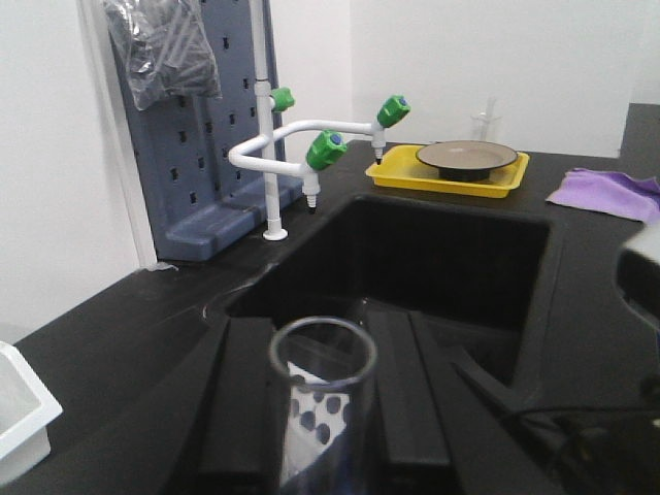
Please tell me the depth of the surface at <390, 246> as seen from the camera. 107.5 cm.
depth check: the surface at <156, 311> beyond the test tube at <321, 433>? Reply YES or NO. YES.
Find out if the surface at <564, 473> is farther than 80 cm from the camera
Reply YES or NO. NO.
The test tube at <321, 433> from the surface at <390, 246>, distance? 99.2 cm.
Find the distance between the surface at <83, 422> and the surface at <121, 456>. 55.9 cm.
Which is nearer to the camera, would you say: the surface at <188, 469> or the surface at <167, 294>? The surface at <188, 469>.
Which sits in front relative to the camera, the surface at <83, 422> or the surface at <121, 456>? The surface at <121, 456>.
